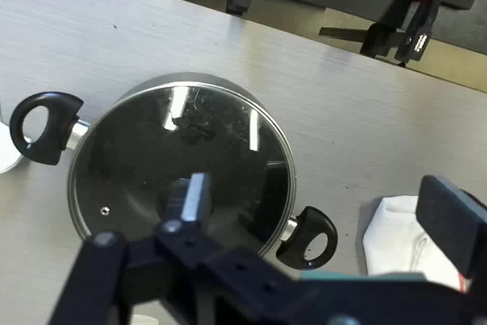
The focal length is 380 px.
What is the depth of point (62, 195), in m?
0.54
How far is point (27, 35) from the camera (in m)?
0.46
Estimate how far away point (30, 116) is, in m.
0.49
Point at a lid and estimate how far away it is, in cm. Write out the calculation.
Pixel: (185, 128)
Endpoints: (76, 153), (294, 174)
Apparent size = √((294 - 76)² + (174 - 153)²) = 219 px
Real size ≈ 23.5 cm
Depth = focal length × real size / apparent size = 380 × 23.5 / 219 = 40.8 cm
